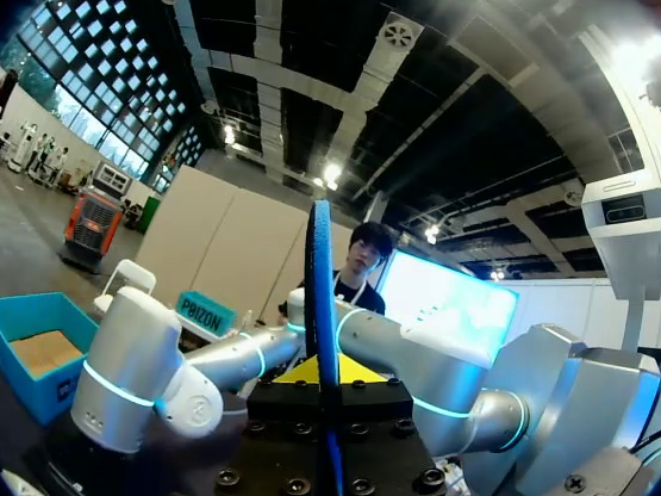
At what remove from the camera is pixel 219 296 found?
7.042 feet

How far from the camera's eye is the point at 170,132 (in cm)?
722.8

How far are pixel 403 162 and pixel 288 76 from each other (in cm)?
391.3

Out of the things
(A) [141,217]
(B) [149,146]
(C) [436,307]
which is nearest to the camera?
(C) [436,307]

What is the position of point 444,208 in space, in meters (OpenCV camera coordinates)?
(3.533, -1.263, 7.185)

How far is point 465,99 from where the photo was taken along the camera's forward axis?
4243 mm

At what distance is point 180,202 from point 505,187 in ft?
22.97

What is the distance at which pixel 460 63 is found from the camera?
359.6 cm

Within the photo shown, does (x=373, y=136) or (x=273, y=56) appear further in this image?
(x=373, y=136)

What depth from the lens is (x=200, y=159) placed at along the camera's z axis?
8.58m

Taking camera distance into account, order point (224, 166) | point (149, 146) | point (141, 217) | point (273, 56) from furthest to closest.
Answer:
point (224, 166) → point (149, 146) → point (141, 217) → point (273, 56)

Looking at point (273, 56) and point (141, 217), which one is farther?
point (141, 217)

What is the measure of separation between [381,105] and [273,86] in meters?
3.04

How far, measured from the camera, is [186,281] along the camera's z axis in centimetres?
215.0

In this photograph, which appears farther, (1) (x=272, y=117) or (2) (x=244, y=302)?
(1) (x=272, y=117)

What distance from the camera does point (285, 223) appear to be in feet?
7.39

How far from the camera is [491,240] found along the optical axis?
23.639ft

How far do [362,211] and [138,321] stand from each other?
28.030 feet

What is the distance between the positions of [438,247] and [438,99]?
18.118 feet

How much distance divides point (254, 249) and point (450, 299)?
1.71 meters

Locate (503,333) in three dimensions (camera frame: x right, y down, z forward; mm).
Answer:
(1255, 604, 1438)

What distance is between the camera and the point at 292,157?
8.44 metres

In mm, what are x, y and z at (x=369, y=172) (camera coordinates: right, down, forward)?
(1211, -2351, 7514)
